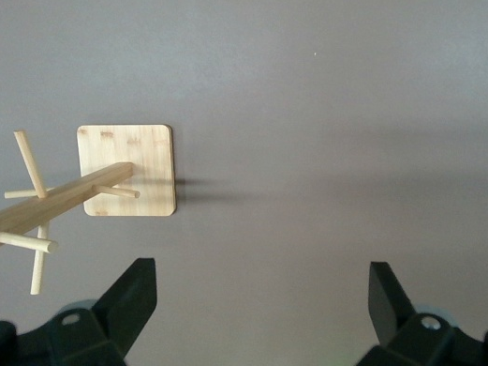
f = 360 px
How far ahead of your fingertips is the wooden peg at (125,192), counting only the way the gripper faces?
about 30.6cm
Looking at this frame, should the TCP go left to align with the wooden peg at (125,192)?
yep
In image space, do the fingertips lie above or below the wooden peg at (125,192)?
below
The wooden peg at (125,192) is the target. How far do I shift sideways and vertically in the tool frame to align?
left by 19.9cm / down by 2.7cm
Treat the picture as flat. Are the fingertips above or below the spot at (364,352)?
above
